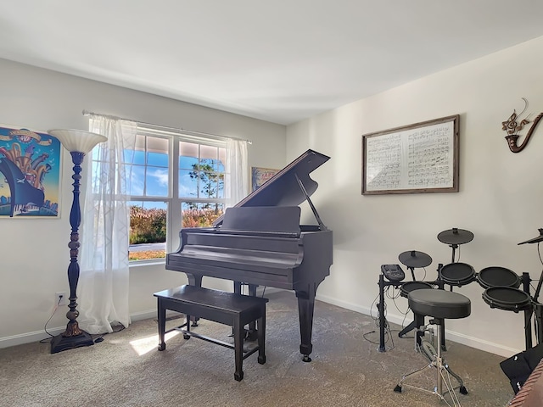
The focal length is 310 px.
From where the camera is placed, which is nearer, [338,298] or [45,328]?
[45,328]

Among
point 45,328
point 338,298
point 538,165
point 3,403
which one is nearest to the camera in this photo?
point 3,403

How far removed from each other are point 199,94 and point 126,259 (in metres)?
2.08

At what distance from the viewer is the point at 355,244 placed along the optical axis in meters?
3.87

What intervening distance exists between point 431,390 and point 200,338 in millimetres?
1789

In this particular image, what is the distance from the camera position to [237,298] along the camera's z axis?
256 cm

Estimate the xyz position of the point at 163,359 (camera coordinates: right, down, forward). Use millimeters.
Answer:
(-902, 1298, 2555)

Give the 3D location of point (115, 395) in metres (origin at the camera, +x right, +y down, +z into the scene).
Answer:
(-1.04, 1.29, 2.05)

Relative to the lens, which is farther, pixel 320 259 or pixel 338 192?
pixel 338 192

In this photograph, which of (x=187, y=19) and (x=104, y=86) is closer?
(x=187, y=19)

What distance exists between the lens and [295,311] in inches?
149

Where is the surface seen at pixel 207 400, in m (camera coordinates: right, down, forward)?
(-0.42, 1.28, 1.99)

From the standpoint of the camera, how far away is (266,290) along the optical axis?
15.0ft

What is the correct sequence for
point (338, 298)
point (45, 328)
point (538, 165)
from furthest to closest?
point (338, 298) > point (45, 328) > point (538, 165)

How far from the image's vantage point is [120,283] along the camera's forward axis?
3275 mm

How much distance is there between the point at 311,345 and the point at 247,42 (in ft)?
8.63

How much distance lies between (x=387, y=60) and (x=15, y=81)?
3485mm

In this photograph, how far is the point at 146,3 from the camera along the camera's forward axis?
6.82 feet

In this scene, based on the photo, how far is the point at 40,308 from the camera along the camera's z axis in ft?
9.68

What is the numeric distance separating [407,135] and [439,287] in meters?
1.64

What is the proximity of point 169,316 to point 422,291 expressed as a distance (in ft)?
9.11

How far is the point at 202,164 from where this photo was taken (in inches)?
163

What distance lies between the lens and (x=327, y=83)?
133 inches
